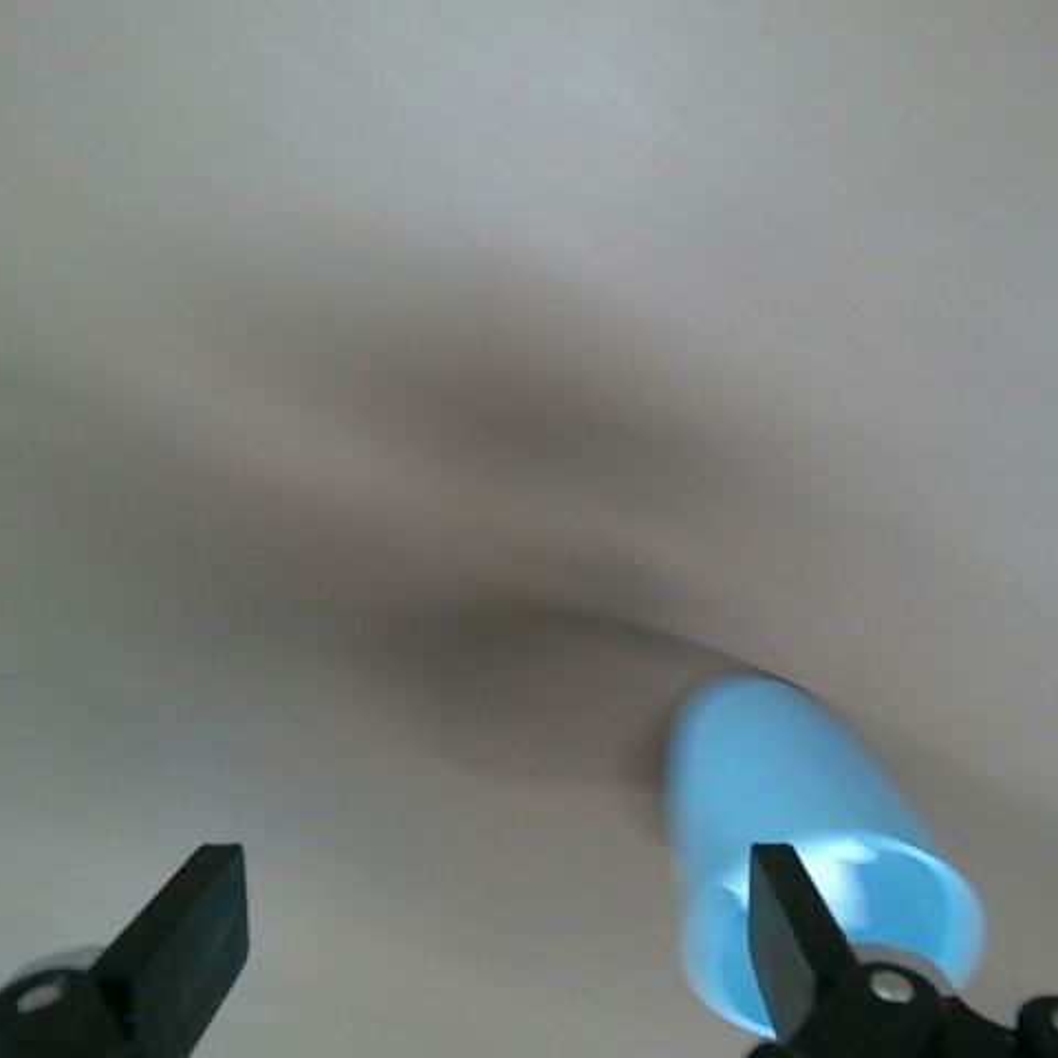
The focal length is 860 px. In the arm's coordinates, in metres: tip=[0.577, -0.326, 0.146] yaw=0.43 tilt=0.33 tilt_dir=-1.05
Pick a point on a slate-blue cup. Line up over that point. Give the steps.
Slate-blue cup: pixel (770, 770)
Spot straight below the gripper: (509, 542)
Error right in the picture ≈ 0.079 m
Error up in the picture ≈ -0.047 m
Picture right, in the arm's axes = (cos(yaw), sin(yaw)) = (cos(0.43), sin(0.43)) = (0.909, 0.417)
Picture up, in the arm's axes = (-sin(yaw), cos(yaw)) = (-0.417, 0.909)
Move = error right * picture right + error up * picture up = 0.079 * (0.909, 0.417) + (-0.047) * (-0.417, 0.909) = (0.091, -0.010) m
Goal = tip + move = (0.577, -0.326) + (0.091, -0.010) = (0.668, -0.336) m
Length of the move = sqrt(0.091^2 + (-0.010)^2) = 0.092 m
Already lined up (within 0.02 m)? 0.092 >= 0.02, so no
